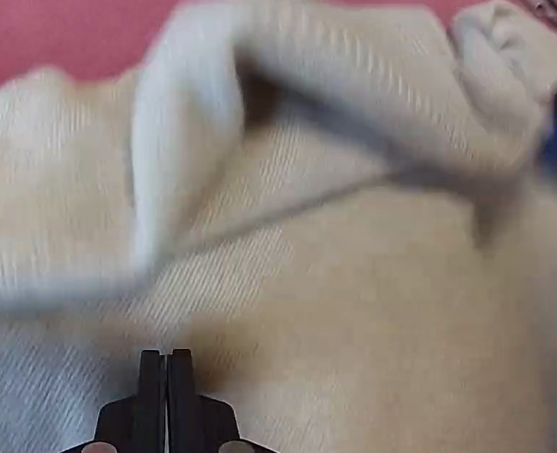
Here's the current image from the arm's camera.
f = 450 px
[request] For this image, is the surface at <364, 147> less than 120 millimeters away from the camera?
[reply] no
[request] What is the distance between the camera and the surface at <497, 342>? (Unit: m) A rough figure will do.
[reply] 0.16 meters or so.
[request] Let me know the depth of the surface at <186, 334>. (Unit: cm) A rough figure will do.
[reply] I'd estimate 12 centimeters.
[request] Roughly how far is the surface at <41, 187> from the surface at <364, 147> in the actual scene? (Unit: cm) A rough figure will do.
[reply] That's roughly 12 centimeters.
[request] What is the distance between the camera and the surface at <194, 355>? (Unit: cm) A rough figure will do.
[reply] I'd say 11 centimeters.
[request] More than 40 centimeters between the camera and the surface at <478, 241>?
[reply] no
